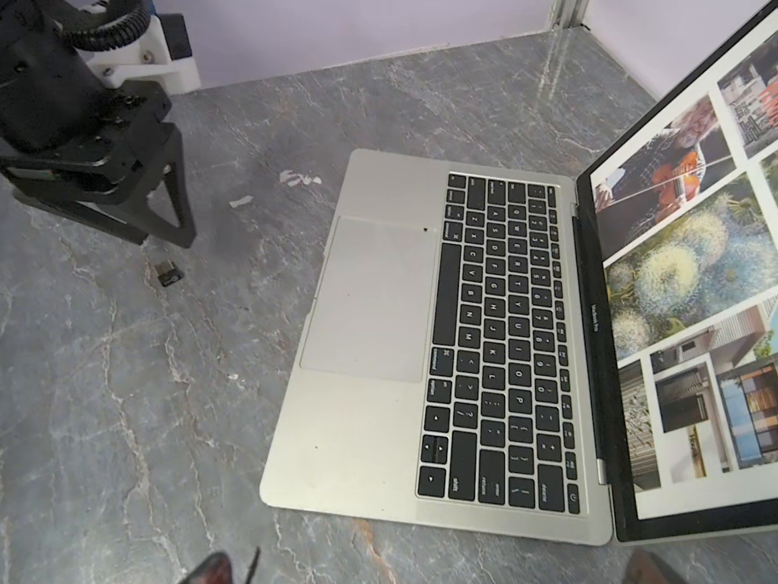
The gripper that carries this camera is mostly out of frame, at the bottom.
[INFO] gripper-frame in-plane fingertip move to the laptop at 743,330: 17 cm to the right, 3 cm down
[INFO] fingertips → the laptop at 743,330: 23 cm
